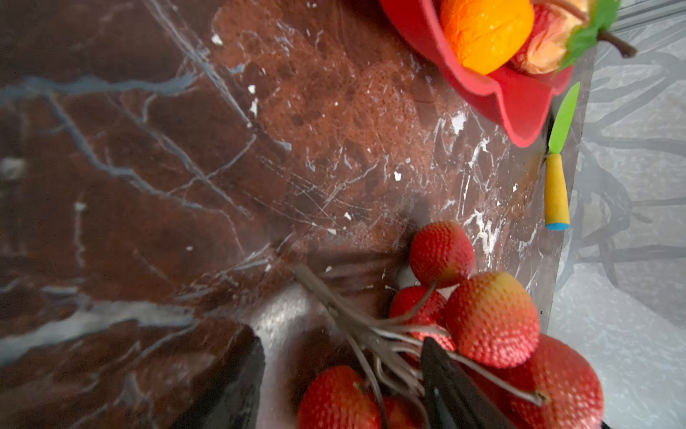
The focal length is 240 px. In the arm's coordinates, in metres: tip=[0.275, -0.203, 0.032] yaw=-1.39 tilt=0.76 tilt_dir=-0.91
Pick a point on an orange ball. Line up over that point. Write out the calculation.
Orange ball: pixel (487, 27)
Where the gripper would land: (307, 325)
Offset right in the image ≈ 0.081 m
Offset up in the image ≈ 0.130 m
Image right, in the arm's axes = (cos(yaw), sin(yaw)) = (cos(-1.39), sin(-1.39)) = (0.180, -0.984)
Image up, in the arm's axes = (-sin(yaw), cos(yaw)) = (0.984, 0.180)
Move = offset right · image right + offset up · image up = 0.081 · (0.180, -0.984) + 0.130 · (0.984, 0.180) = (0.143, -0.056) m
Target = tip + move = (0.275, -0.203) + (0.143, -0.056) = (0.418, -0.259) m
Length of the move = √(0.143² + (-0.056)²) = 0.154 m
Lined up to begin with (within 0.02 m)? 0.154 ≥ 0.02, so no
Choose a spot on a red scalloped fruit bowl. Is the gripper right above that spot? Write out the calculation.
Red scalloped fruit bowl: pixel (522, 90)
Where the gripper would land: (307, 325)
Offset right in the image ≈ 0.127 m
Offset up in the image ≈ 0.111 m
Image right, in the arm's axes = (cos(yaw), sin(yaw)) = (cos(-1.39), sin(-1.39)) = (0.180, -0.984)
Image up, in the arm's axes = (-sin(yaw), cos(yaw)) = (0.984, 0.180)
Move = offset right · image right + offset up · image up = 0.127 · (0.180, -0.984) + 0.111 · (0.984, 0.180) = (0.132, -0.105) m
Target = tip + move = (0.275, -0.203) + (0.132, -0.105) = (0.407, -0.308) m
Length of the move = √(0.132² + (-0.105)²) = 0.169 m
Lined up (within 0.02 m)? 0.169 ≥ 0.02, so no
